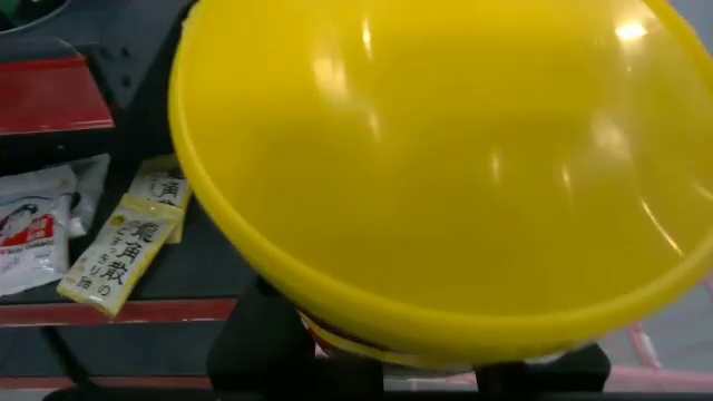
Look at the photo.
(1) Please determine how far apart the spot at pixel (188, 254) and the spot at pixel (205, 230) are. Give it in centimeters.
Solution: approximately 5.0 centimeters
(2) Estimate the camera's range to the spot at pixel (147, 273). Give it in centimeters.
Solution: approximately 59.9 centimeters
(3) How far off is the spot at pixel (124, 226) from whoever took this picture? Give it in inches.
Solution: approximately 24.9 inches
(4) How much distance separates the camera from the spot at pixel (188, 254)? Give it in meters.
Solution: approximately 0.614 meters
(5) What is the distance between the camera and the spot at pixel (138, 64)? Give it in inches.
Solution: approximately 8.6 inches
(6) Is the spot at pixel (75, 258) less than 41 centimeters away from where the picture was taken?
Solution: no
